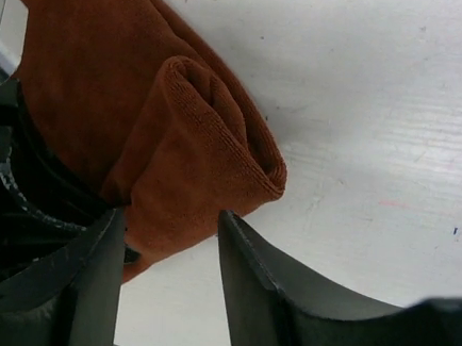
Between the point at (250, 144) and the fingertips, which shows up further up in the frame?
The point at (250, 144).
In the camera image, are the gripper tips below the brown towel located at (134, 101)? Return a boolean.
True.
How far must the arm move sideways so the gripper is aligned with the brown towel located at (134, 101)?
Left 2.1 cm.
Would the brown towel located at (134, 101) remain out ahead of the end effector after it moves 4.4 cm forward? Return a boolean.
True
